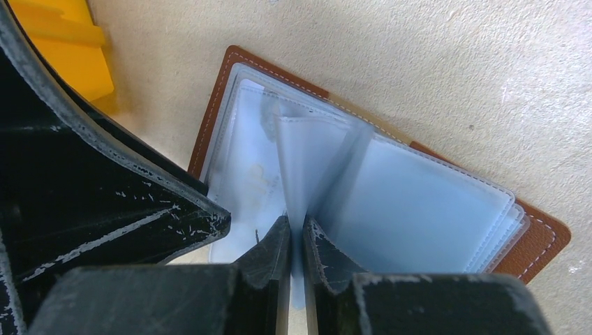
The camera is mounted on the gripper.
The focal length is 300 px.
Input: Which one is less deep in the scene, the point at 109,219 or the point at 203,271? Reply in plain English.
Output: Between the point at 109,219 and the point at 203,271, the one more in the foreground is the point at 203,271.
Input: Which one is less deep in the scene, the point at 491,186 or the point at 104,143? Reply in plain English.
Output: Between the point at 491,186 and the point at 104,143, the one more in the foreground is the point at 104,143.
Input: How far apart are the point at 530,72 and the point at 378,220 in real space, point to point? Reply in plain English.
Output: In the real scene, the point at 530,72 and the point at 378,220 are separated by 7.7 cm, point to point.
